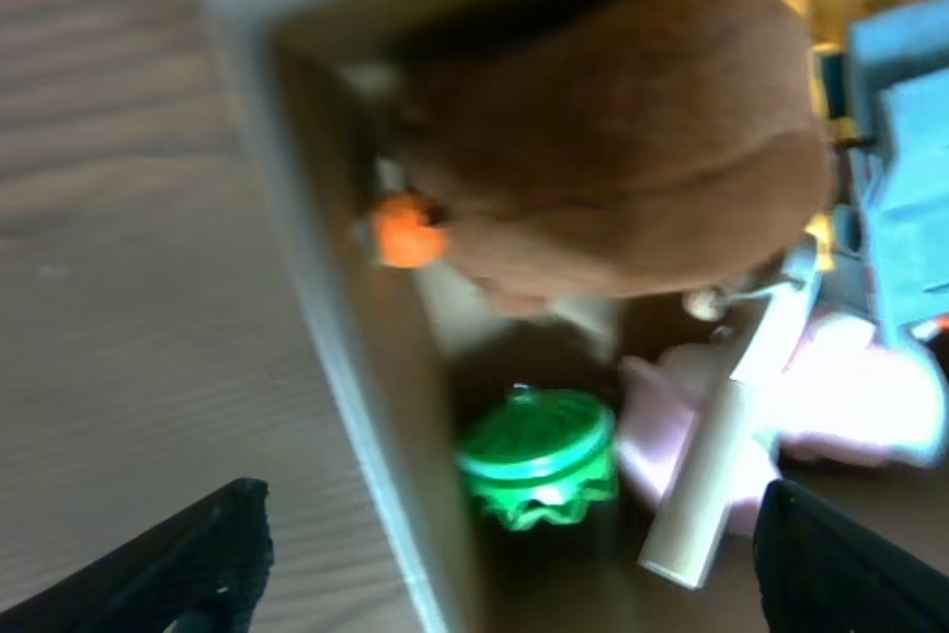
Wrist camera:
Pushing the green toy to the brown plush moves it, in depth from the camera, closer
Looking at the image, the brown plush is positioned relative to the green toy in this vertical direction: up.
